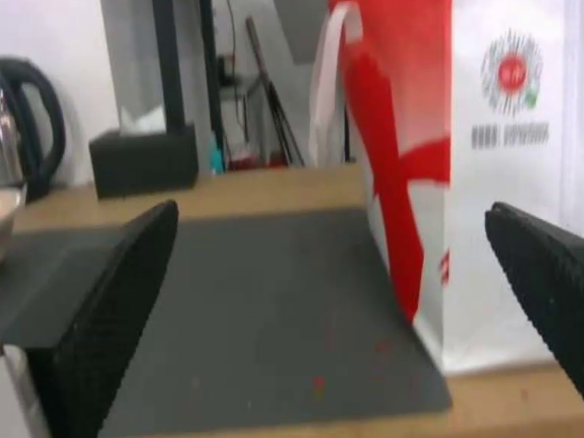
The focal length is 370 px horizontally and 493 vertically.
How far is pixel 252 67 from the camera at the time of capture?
9.651 ft

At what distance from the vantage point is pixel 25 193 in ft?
2.61

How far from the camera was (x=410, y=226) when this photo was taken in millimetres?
325

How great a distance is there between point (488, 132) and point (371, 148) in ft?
0.36

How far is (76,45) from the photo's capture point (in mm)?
831

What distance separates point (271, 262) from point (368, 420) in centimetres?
25.4

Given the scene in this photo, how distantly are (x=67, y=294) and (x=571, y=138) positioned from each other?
0.33 metres

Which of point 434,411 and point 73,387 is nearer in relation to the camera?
point 73,387

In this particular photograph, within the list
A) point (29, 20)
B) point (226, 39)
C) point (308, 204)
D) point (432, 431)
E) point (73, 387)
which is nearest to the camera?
point (73, 387)

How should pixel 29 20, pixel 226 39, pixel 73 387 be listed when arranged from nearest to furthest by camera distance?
1. pixel 73 387
2. pixel 29 20
3. pixel 226 39

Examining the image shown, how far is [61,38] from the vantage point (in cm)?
82.6

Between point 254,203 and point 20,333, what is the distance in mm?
655

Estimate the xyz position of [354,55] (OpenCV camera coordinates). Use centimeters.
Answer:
(5.9, -11.4, 33.9)

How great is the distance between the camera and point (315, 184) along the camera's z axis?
806mm

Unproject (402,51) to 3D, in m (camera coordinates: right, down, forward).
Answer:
(0.090, -0.102, 0.294)

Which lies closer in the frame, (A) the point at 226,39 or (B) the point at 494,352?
(B) the point at 494,352

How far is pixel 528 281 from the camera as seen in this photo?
0.10 meters

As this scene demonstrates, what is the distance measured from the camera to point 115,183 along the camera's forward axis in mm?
795

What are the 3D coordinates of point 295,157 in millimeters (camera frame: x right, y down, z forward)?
(38, -400, 3211)

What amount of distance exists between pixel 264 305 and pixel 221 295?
0.06m

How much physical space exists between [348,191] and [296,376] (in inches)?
18.08

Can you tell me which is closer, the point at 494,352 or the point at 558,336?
the point at 558,336

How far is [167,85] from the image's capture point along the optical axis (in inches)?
38.39
